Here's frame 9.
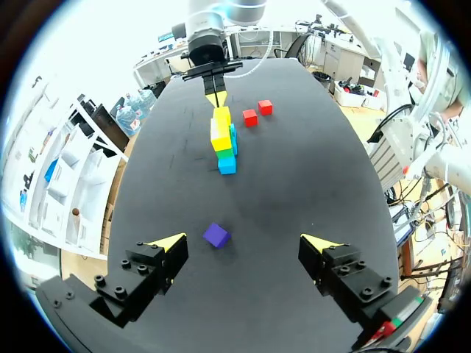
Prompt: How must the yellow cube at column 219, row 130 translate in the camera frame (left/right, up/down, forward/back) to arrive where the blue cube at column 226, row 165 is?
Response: Right 1cm, down 6cm, forward 4cm.

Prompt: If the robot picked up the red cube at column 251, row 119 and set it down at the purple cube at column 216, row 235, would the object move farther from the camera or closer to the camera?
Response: Closer.

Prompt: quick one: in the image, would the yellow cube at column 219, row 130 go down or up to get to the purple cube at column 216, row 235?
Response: Down.

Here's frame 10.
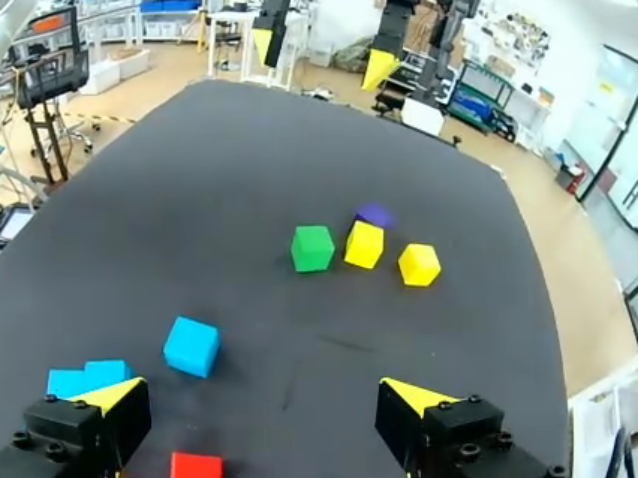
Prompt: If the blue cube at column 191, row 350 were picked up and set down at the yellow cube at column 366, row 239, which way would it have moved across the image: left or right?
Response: Right.

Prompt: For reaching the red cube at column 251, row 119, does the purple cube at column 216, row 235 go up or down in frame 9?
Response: Up.

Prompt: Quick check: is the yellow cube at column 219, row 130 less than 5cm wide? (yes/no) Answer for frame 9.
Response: Yes.

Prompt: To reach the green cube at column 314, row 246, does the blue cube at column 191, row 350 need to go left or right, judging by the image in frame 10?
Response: Right.

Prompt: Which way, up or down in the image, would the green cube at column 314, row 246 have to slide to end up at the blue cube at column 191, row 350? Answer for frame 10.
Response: Down.

